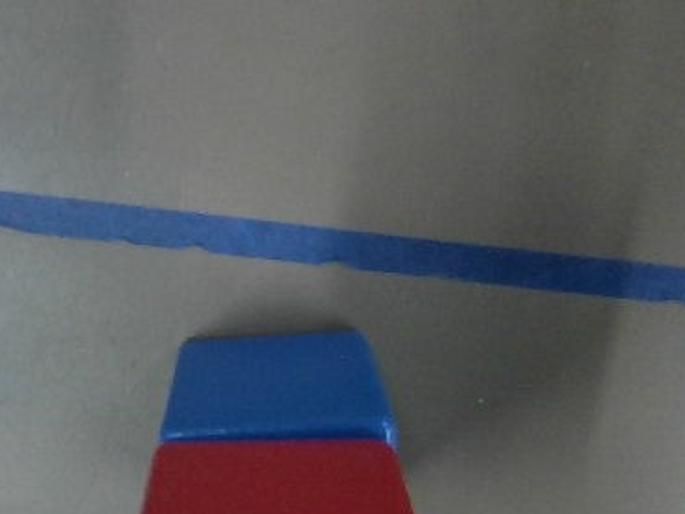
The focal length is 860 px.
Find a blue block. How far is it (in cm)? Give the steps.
Pixel: (284, 385)
Edge pixels: (173, 384), (383, 389)
Apparent size = sqrt((383 - 173)^2 + (389 - 384)^2) = 210 px
True size ≈ 4.8 cm
Depth = focal length * true size / apparent size = 860 * 4.8 / 210 = 19.7 cm
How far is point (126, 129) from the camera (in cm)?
20.4
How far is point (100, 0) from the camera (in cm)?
19.4
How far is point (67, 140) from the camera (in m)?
0.20
